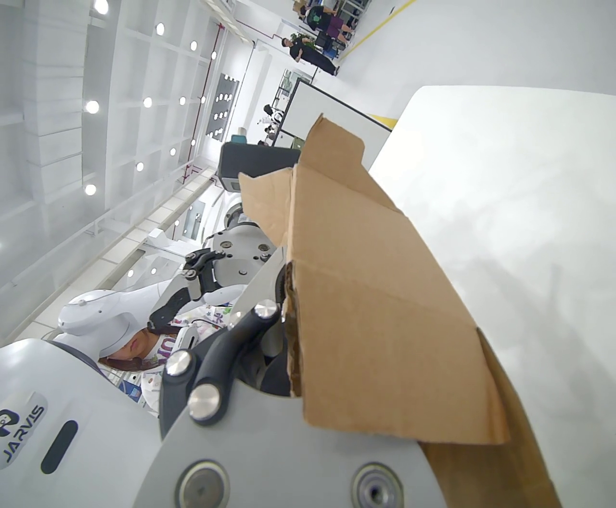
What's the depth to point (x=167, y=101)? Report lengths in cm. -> 545.4 centimeters
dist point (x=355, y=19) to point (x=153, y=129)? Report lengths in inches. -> 201.0 inches
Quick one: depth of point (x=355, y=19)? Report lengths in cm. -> 435.8 centimeters
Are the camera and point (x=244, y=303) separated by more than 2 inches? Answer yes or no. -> Yes
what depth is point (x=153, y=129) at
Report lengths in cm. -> 540.6 centimeters
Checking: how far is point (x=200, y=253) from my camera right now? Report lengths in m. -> 0.229 meters
